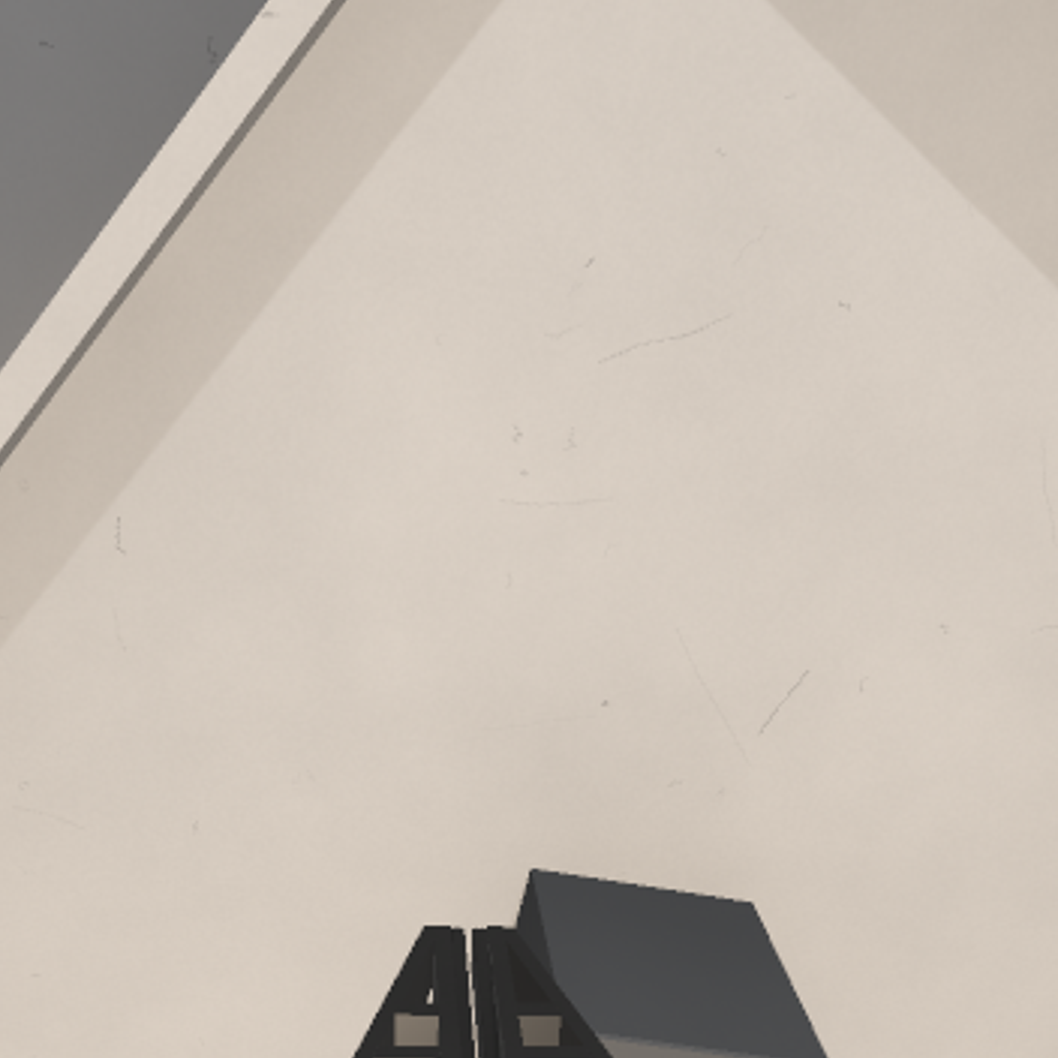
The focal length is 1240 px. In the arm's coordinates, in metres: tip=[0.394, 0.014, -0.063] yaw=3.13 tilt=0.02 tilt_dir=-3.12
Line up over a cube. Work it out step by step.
Cube: pixel (689, 1023)
Where the gripper would land: (448, 789)
Offset right in the image ≈ 0.031 m
Offset up in the image ≈ -0.017 m
Image right, in the arm's axes = (cos(yaw), sin(yaw)) = (cos(3.13), sin(3.13)) = (-1.000, 0.012)
Image up, in the arm's axes = (-sin(yaw), cos(yaw)) = (-0.012, -1.000)
Move = offset right × image right + offset up × image up = 0.031 × (-1.000, 0.012) + (-0.017) × (-0.012, -1.000) = (-0.031, 0.017) m
New position = tip + move = (0.394, 0.014) + (-0.031, 0.017) = (0.363, 0.031) m
Length of the move = √((-0.031)² + 0.017²) = 0.035 m
Lined up before moving (within 0.02 m)? 0.035 ≥ 0.02, so no
